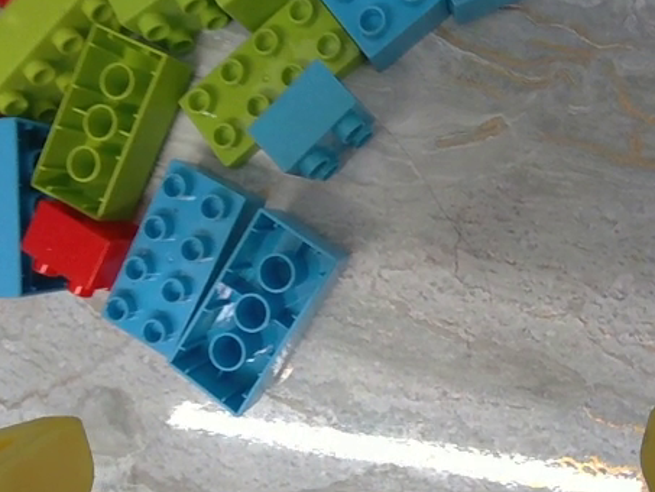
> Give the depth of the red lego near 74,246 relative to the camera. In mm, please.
I'd say 191 mm.
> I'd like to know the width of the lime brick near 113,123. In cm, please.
Around 3.7 cm, I'd say.
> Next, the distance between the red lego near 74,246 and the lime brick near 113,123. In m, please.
~0.045 m
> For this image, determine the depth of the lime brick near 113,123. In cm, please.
Roughly 19.8 cm.
